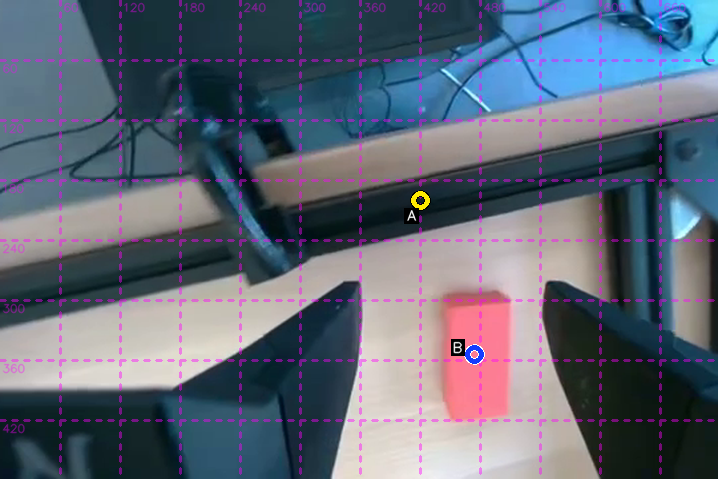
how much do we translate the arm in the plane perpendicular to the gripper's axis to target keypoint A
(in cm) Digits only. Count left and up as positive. [0.4, 1.0]
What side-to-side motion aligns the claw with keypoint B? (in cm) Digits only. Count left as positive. -2.1
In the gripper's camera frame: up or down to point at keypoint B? down
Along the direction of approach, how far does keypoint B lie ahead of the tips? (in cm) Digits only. 6.8
